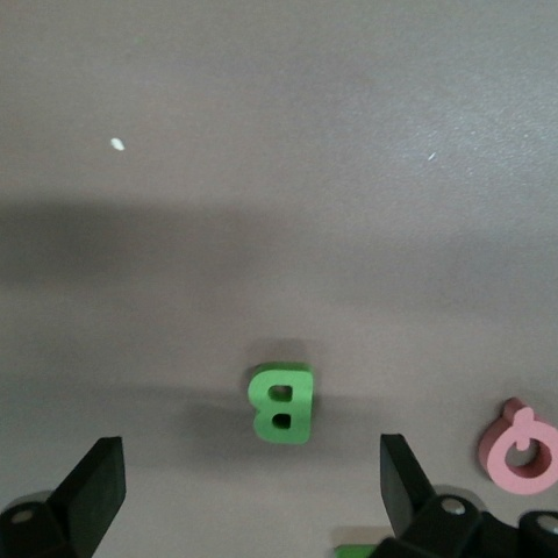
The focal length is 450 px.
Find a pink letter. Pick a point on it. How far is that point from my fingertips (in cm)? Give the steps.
Where the fingertips would meet: pixel (252, 444), depth ≈ 16.4 cm
Pink letter: pixel (523, 448), depth ≈ 17.7 cm
Forward = object depth - fingertip depth = 17.7 - 16.4 = 1.3 cm
Right of the fingertips ≈ 10.7 cm
Down from the fingertips ≈ 0.7 cm
Straight-line distance = √(forward² + right² + down²) = √(1.3² + 10.7² + 0.7²) = 10.8 cm
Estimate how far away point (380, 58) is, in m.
0.157
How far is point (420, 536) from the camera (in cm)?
9.2
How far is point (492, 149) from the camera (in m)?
0.163
